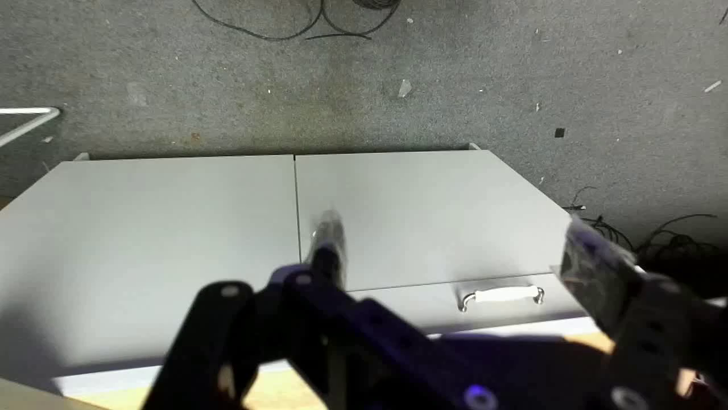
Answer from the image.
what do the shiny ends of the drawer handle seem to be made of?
polished metal
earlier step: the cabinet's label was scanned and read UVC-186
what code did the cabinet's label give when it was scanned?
the label read UVC-186.
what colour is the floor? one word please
grey
Work out how far the white drawer handle at (506, 294) is from the camera's viewpoint.
60.9 cm
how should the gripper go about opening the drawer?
grip the handle and pull gently
How much distance lies between the point at (256, 54) and the white drawer handle at (506, 294), point to point?
83.3 cm
Depth check: which is nearer the camera, the point at (394, 341) or the point at (205, 41)?
the point at (394, 341)
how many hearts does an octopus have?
an octopus has three hearts.
Let me know the depth of the point at (579, 54).
121.4 cm
